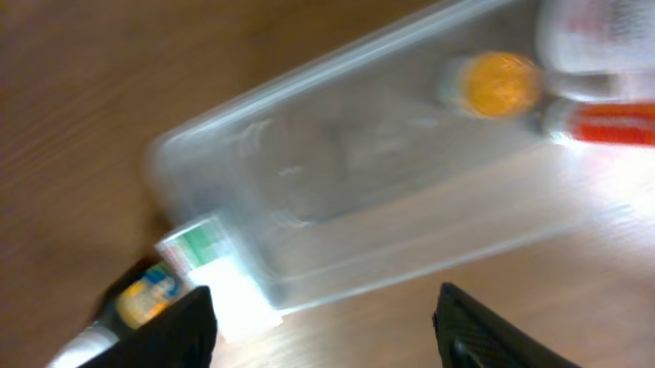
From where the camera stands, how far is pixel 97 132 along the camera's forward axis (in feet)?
0.954

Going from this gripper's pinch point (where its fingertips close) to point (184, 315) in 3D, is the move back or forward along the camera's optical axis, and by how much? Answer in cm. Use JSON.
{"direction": "back", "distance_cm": 1.9}

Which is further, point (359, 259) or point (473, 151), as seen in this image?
point (359, 259)

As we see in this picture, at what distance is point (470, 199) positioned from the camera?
283 millimetres

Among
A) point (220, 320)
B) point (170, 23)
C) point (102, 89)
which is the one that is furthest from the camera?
point (220, 320)

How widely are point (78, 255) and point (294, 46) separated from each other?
0.298m

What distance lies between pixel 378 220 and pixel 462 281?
10.0cm

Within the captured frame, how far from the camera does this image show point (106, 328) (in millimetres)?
269

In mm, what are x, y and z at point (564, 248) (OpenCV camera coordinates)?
(209, 56, 291)

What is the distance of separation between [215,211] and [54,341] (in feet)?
0.868

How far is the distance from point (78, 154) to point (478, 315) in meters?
0.350

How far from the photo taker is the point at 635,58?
23.7 centimetres

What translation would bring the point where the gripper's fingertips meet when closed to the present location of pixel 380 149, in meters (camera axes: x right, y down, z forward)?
(0.044, -0.063, 0.180)

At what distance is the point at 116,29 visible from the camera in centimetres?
26.3

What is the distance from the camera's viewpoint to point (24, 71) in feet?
0.917

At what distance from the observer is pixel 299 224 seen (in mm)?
302

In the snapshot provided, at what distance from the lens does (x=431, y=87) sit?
258mm

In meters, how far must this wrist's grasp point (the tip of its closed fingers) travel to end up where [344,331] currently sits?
0.268

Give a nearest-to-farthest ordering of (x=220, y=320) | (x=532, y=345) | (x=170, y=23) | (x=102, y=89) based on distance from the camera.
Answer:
(x=532, y=345) < (x=170, y=23) < (x=102, y=89) < (x=220, y=320)

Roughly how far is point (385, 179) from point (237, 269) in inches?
5.91

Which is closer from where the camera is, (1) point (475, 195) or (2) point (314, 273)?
(1) point (475, 195)

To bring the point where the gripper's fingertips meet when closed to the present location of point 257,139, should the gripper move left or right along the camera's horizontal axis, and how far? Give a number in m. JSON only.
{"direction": "left", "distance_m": 0.059}

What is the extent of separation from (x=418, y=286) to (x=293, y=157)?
168 millimetres

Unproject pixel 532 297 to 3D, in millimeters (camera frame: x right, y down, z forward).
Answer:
(191, 106, 308)

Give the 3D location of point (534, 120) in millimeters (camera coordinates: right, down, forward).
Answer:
(162, -51, 259)

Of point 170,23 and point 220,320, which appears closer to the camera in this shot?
point 170,23

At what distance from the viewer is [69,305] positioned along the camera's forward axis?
354 mm
